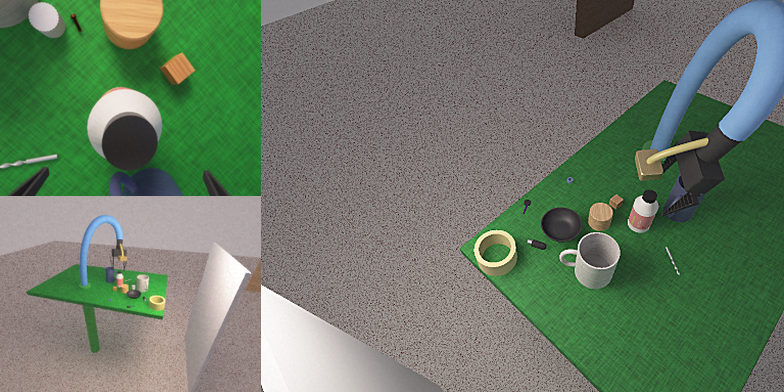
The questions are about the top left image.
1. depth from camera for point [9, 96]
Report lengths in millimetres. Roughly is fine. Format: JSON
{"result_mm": 205}
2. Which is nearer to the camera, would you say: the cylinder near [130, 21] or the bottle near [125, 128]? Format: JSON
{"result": "bottle"}
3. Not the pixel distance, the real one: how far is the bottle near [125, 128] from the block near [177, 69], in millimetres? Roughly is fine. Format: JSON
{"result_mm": 120}
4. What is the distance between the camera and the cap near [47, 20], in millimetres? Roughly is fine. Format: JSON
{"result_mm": 178}
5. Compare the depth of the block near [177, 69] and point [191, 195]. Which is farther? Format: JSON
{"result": "point [191, 195]"}
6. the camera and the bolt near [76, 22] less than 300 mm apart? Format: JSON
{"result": true}
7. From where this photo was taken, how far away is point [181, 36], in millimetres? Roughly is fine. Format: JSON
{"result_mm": 216}
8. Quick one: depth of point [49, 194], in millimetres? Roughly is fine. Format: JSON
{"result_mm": 217}
